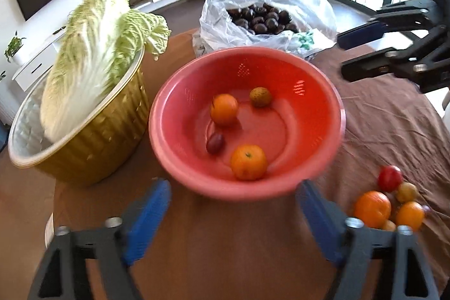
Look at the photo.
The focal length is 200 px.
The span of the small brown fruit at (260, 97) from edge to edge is 3cm.
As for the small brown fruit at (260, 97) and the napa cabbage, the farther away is the small brown fruit.
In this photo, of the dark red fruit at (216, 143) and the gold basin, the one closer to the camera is the gold basin.
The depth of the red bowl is 21cm.
